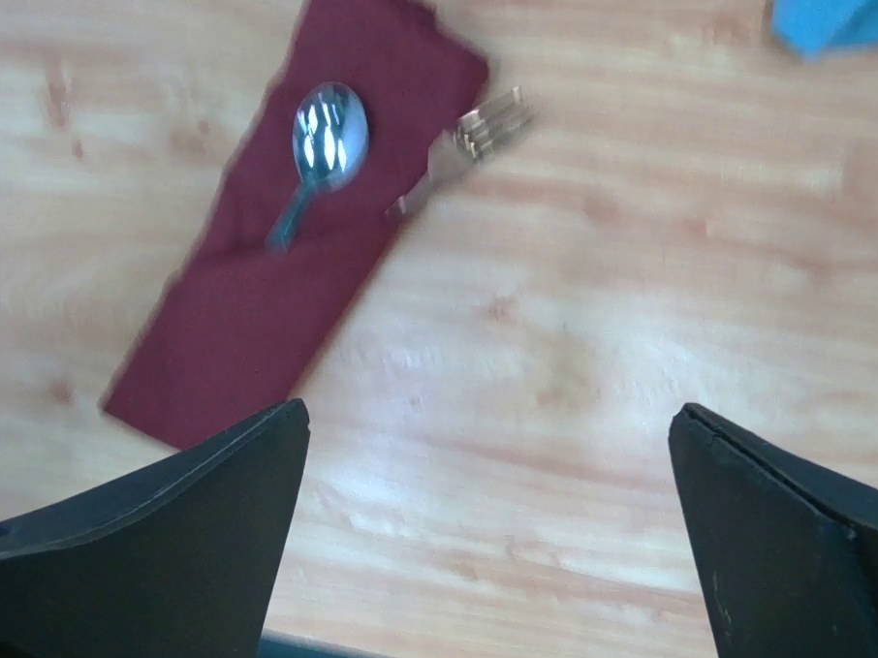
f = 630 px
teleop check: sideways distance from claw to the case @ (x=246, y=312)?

Something like 4.9 inches left.

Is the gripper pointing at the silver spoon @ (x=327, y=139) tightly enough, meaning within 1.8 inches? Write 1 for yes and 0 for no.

0

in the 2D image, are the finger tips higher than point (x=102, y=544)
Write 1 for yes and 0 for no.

1.

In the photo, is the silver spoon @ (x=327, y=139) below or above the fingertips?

In the photo, the silver spoon @ (x=327, y=139) is above the fingertips.

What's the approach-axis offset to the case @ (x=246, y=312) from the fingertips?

5.4 inches in the pointing direction.

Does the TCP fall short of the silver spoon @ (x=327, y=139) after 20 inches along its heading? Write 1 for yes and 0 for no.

0

